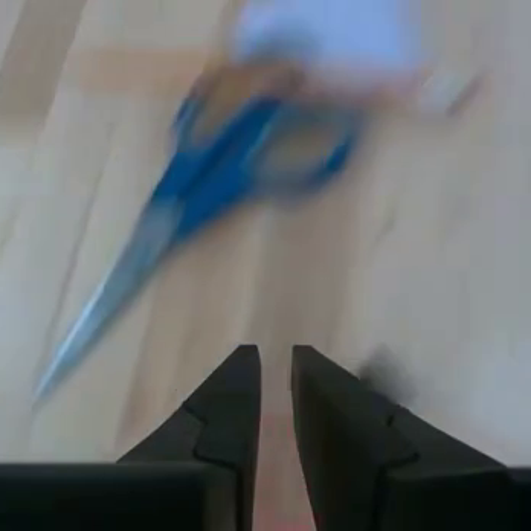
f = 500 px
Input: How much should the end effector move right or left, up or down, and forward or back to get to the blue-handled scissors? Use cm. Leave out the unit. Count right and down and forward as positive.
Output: [1.2, -3.3, 13.1]
